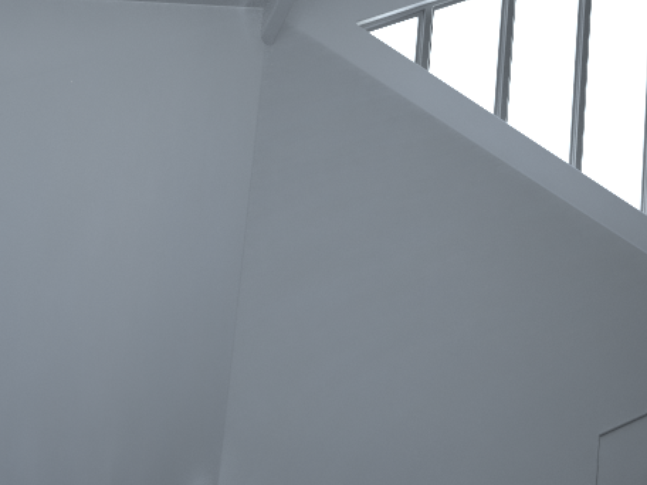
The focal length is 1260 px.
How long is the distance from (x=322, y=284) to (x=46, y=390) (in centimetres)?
462

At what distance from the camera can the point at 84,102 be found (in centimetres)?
1190

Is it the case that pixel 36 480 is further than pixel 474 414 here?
No

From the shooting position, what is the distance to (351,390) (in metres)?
15.3

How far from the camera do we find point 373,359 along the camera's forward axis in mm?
15508

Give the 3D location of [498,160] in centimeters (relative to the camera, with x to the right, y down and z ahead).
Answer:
(231, -108, 1651)

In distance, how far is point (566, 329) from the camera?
1670 cm

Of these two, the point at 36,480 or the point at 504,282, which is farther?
the point at 504,282

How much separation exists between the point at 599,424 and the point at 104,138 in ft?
26.7

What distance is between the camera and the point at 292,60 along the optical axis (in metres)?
15.4

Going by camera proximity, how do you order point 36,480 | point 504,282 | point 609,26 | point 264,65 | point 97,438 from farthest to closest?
point 609,26
point 504,282
point 264,65
point 97,438
point 36,480

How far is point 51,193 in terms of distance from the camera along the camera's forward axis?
11.5 meters

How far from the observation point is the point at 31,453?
11370 mm

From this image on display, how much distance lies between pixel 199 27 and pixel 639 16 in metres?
7.69

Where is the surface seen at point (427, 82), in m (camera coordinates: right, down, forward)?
(1.35, -2.07, 16.17)

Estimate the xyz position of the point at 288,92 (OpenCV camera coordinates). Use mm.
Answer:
(-423, -1834, 15354)

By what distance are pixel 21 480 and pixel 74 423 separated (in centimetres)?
86

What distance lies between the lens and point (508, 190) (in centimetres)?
1653

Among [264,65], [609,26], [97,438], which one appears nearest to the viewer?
[97,438]

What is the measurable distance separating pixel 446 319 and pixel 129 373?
475cm

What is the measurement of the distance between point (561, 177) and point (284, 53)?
167 inches

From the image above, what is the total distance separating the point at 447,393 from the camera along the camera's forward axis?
626 inches

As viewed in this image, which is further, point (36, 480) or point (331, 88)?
point (331, 88)
